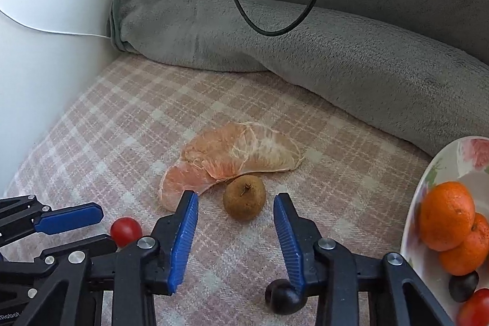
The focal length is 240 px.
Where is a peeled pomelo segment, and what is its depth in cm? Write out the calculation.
Pixel: (232, 157)
Opposite edges: (162, 179), (287, 137)
Span in the image = sqrt((287 - 162)**2 + (179 - 137)**2) = 132 px
Physical span ~ 9.7 cm
Distance from the camera = focal length * physical span / span in the image = 240 * 9.7 / 132 = 17.6 cm
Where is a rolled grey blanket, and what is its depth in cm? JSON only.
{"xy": [309, 50], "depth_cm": 16.4}
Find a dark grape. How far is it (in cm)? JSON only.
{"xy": [280, 297], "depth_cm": 10.2}
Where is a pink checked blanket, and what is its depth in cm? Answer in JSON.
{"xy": [140, 111], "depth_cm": 23.7}
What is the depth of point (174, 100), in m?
0.234
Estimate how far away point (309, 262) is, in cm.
7.0
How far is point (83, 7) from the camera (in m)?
0.257
